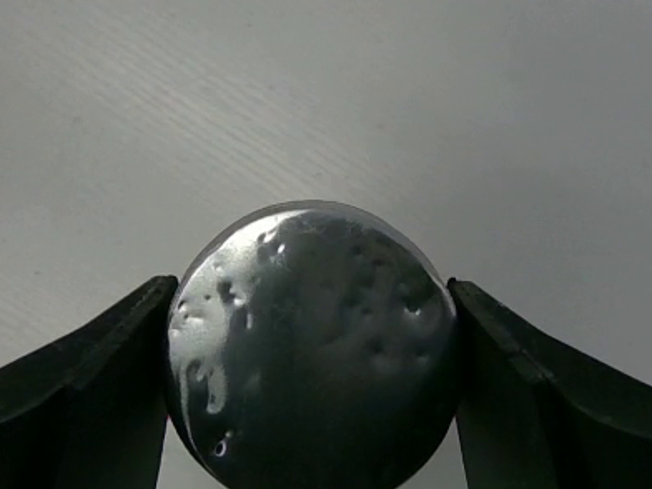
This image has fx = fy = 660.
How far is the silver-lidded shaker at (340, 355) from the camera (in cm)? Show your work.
Actual span ≈ 5.2 cm
Edges: (167, 360), (458, 352)
Span in the image = √((458 - 167)² + (360 - 352)²) = 291 px
Depth = focal length · actual span / span in the image = 660 · 5.2 / 291 = 11.8 cm
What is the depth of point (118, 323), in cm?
11.3
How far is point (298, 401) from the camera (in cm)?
11.5
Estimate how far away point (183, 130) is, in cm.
27.5
